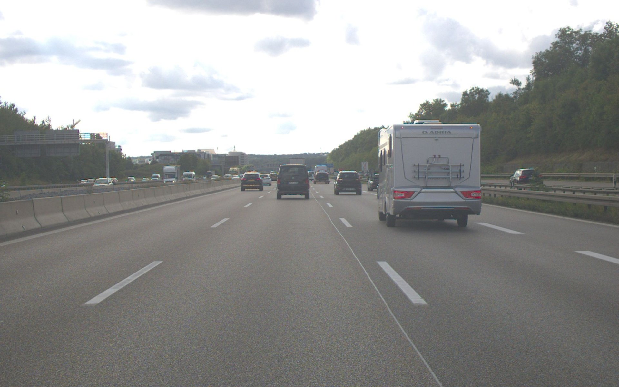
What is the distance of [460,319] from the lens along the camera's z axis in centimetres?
1136

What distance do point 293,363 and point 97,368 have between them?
151 cm

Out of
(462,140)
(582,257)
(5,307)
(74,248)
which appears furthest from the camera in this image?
(462,140)

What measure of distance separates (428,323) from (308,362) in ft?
8.44

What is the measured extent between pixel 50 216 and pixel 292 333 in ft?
68.4

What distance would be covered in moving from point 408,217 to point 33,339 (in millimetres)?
19538

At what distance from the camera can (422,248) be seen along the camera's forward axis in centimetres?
2140

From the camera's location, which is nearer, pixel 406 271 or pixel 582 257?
pixel 406 271

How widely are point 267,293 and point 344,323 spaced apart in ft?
8.62

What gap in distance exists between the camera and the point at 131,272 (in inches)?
640

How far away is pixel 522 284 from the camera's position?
1464cm

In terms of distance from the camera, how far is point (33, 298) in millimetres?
13059

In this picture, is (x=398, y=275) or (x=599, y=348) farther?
(x=398, y=275)

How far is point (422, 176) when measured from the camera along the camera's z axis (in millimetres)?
27216

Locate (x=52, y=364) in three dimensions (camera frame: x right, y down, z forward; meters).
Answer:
(-1.97, 1.34, 8.55)

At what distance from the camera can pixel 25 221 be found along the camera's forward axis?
90.2 feet

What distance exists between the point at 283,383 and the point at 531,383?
5.81ft

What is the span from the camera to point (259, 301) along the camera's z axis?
12768 millimetres

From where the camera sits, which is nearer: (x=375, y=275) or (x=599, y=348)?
(x=599, y=348)

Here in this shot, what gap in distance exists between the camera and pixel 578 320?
11213mm

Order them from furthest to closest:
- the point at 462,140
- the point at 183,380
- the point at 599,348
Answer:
the point at 462,140, the point at 599,348, the point at 183,380

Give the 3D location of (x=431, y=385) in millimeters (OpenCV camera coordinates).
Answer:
(877, 1380, 7825)

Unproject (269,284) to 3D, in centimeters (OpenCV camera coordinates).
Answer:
(-51, 125, 1460)
